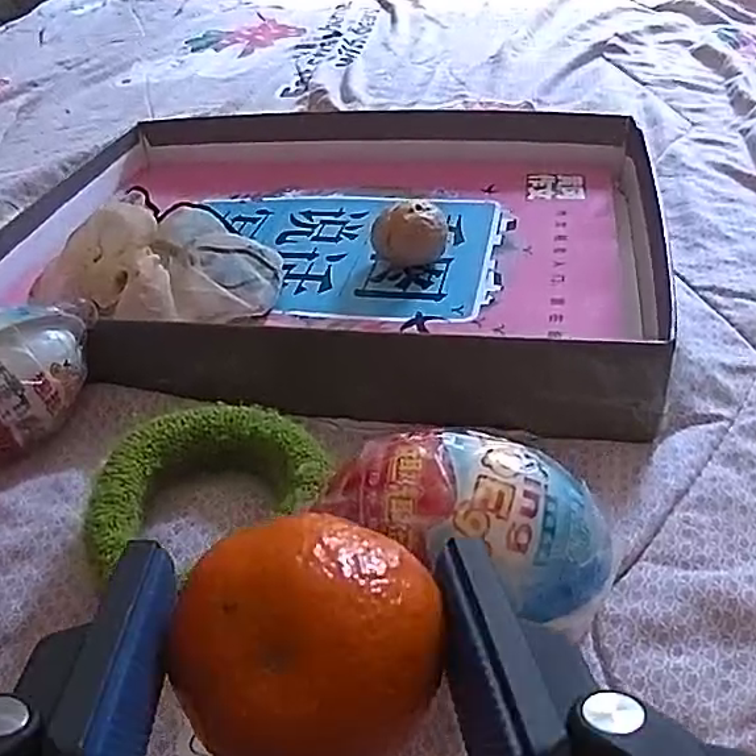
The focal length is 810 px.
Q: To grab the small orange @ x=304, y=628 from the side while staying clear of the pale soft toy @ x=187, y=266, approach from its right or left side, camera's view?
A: Right.
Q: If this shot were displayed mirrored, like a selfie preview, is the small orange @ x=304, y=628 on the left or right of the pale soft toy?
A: Left.
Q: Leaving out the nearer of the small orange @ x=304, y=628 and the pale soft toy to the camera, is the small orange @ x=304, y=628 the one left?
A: No.
